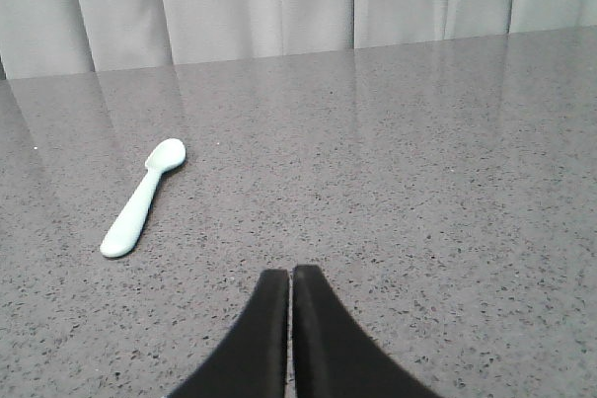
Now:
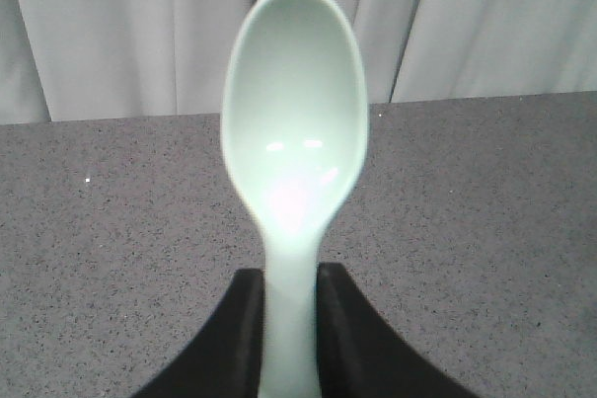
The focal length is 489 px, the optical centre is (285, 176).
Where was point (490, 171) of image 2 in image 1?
out of view
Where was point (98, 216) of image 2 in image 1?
[204, 102]
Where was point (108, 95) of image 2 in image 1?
[222, 37]
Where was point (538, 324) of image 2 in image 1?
out of view
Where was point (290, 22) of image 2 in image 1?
out of view
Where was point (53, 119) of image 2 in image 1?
[175, 62]
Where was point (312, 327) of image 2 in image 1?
moved
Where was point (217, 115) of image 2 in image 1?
[319, 54]
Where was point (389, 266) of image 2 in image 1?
[515, 113]
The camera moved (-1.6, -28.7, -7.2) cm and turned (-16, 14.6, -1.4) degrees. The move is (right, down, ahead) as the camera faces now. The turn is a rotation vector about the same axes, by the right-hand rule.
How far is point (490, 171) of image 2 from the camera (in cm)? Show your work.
Same point in image 1: out of view, so can't triangulate
Depth ≈ 67.5 cm
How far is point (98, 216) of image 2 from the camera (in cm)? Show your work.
Same point in image 1: (204, 102)
Lens distortion: small
Without the rotation = (204, 102) rotated by (16, -14.6, 1.4) degrees = (56, -66)
Shift in y = -66 − 216 = -282 px
Pixels from centre = -66 − 176 = -242 px
Depth = (focal length × move down − pixels from centre × move ahead) ÷ shift = (489 × (-28.7) − (-242) × (-7.2)) ÷ (-282) = (-14034.3 − 1742.4) ÷ (-282) = -15776.7 ÷ (-282) = 55.9 cm
